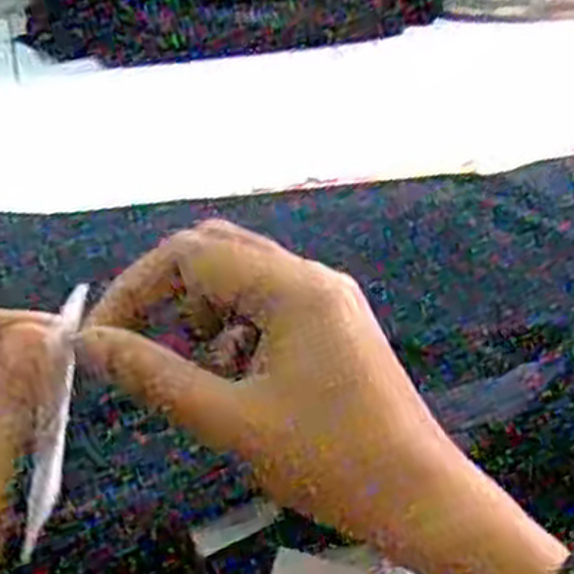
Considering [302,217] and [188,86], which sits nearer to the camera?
[302,217]

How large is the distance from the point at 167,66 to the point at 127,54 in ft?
0.31

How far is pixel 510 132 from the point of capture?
60.45 inches

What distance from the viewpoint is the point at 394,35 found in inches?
69.49

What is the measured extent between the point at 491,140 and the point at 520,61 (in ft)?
0.91

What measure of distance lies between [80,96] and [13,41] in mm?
202

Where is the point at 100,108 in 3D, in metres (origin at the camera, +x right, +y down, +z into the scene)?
(-0.279, -0.270, 1.696)

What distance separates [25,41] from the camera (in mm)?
1833

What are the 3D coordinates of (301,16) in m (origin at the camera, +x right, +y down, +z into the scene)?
(0.028, -0.453, 1.847)

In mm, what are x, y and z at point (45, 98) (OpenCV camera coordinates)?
(-366, -287, 1721)

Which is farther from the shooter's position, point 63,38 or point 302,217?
point 63,38

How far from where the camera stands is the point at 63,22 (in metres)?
1.81

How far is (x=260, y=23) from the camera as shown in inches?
73.56

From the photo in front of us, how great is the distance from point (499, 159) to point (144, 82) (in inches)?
24.22

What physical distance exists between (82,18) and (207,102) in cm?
27.5

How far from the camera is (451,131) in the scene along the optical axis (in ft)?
5.20

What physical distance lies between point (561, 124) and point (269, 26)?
0.57 m

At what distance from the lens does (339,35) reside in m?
1.84

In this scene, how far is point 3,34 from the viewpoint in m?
1.84

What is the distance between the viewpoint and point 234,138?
1.63 meters
